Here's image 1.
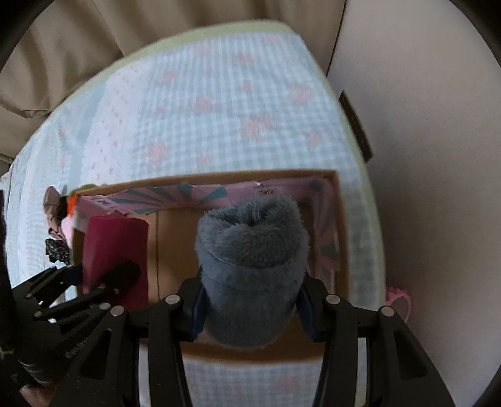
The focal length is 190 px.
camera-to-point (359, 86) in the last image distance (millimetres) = 369
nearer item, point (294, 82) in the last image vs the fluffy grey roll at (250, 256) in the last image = fluffy grey roll at (250, 256) in the last image
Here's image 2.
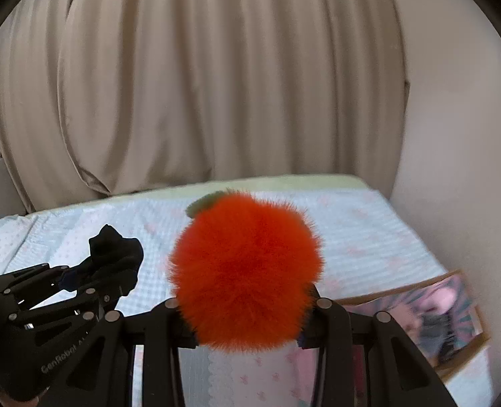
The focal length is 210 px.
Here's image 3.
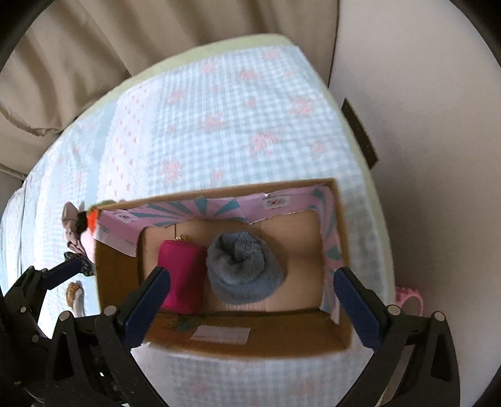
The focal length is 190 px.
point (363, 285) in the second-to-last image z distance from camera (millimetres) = 326
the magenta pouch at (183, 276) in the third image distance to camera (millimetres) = 222
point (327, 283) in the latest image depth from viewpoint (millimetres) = 204
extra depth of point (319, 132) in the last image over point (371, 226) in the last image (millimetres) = 54
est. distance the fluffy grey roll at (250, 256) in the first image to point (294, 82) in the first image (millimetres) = 322
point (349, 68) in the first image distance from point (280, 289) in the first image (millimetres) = 603
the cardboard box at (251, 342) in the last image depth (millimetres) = 163
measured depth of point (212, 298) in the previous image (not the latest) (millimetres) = 65
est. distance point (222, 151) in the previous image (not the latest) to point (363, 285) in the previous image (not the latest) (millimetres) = 614
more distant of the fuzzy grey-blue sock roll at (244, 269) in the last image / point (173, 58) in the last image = point (173, 58) in the last image
